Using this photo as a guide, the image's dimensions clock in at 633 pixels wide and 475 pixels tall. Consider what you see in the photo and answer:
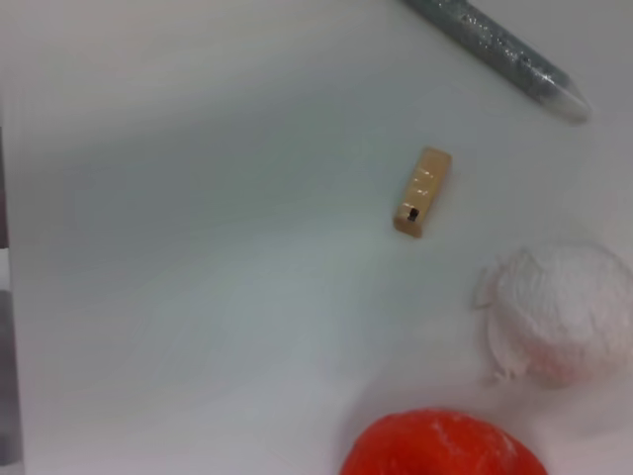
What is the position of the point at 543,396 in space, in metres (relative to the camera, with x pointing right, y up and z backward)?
(0.084, -0.060, -0.229)

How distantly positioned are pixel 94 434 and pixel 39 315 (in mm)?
58

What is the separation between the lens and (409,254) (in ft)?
0.82

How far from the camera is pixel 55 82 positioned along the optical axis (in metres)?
0.29

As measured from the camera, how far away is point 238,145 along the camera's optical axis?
0.27 meters

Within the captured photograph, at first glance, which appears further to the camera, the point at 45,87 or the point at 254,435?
the point at 45,87

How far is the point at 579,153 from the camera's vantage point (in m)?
0.25

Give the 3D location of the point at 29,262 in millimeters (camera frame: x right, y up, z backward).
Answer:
(-132, -11, -271)

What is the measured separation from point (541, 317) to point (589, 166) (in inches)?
3.11

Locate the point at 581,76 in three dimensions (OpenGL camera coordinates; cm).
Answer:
(11.1, 7.0, -26.0)

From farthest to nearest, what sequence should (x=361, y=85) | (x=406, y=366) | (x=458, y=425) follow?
1. (x=361, y=85)
2. (x=406, y=366)
3. (x=458, y=425)

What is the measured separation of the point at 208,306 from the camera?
255 mm

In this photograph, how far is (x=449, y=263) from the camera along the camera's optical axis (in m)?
0.25

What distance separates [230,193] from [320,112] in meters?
0.06

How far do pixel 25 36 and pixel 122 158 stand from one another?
0.293 feet

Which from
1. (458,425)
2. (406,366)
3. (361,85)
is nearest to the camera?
(458,425)

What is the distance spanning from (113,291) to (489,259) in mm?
161

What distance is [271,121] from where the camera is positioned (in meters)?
0.27

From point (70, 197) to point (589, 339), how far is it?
22.5 centimetres

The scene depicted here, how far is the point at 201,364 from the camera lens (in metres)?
0.25

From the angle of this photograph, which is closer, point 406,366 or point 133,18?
point 406,366

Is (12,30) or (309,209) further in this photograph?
(12,30)

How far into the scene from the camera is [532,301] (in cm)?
21.0
